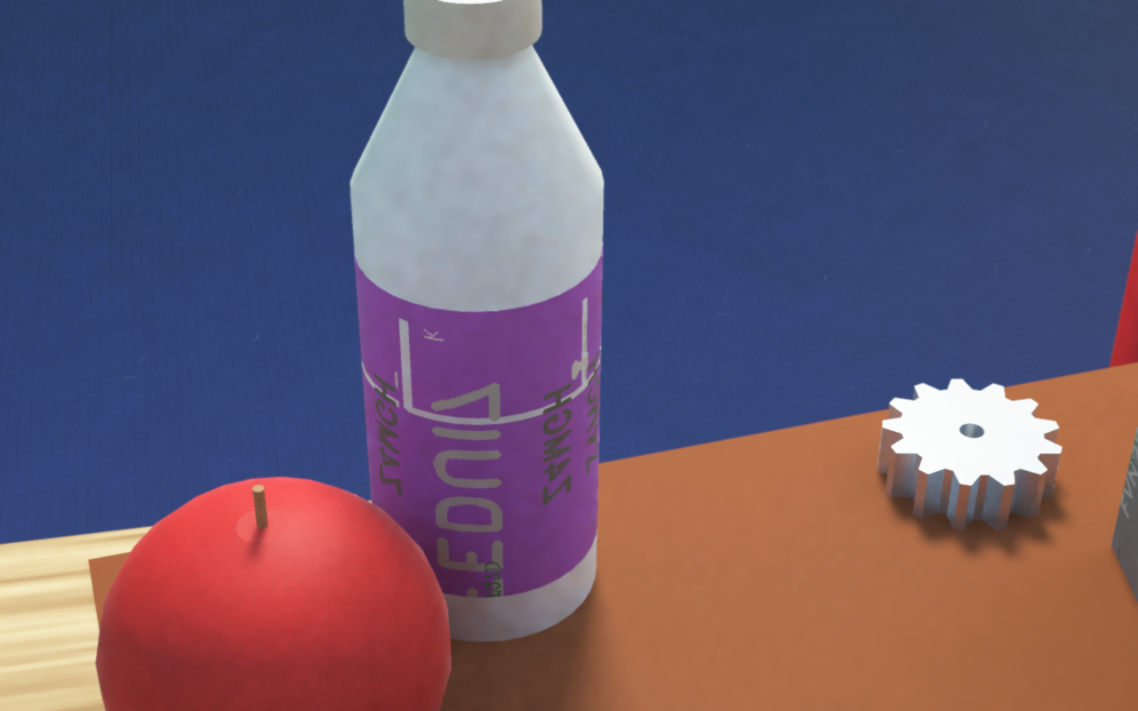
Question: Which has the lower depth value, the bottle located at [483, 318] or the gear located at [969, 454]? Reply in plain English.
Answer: The bottle is closest.

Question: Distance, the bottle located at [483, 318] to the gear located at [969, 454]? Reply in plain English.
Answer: Just about 16.5 centimeters.

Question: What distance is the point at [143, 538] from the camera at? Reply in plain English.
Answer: Depth: 42.0 centimeters.

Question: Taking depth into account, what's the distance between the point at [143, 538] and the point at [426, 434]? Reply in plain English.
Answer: 7.0 centimeters or so.

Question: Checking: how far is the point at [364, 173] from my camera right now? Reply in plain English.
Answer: 42.8 centimeters from the camera.

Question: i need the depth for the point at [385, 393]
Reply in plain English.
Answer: 44.8 centimeters, roughly.

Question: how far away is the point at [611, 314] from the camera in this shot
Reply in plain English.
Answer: Maybe 198.4 centimeters.

